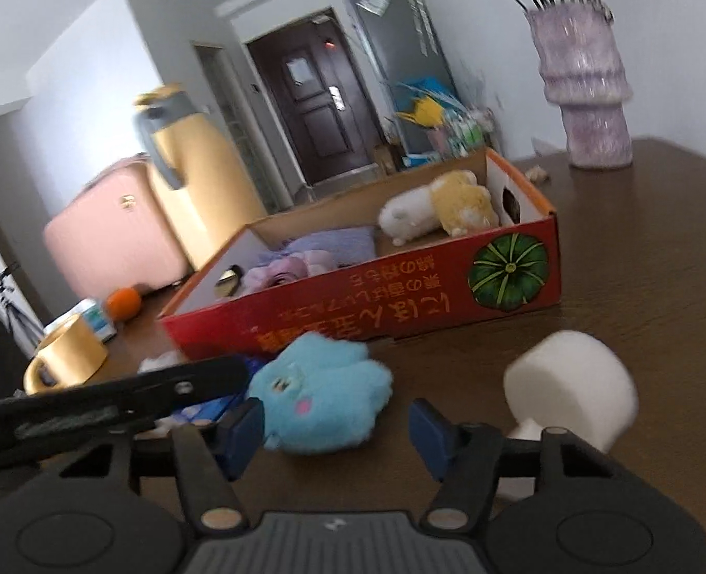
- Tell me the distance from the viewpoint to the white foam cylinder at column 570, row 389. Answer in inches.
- 5.1 inches
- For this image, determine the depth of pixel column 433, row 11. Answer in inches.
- 83.4 inches
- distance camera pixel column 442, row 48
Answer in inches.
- 95.7 inches
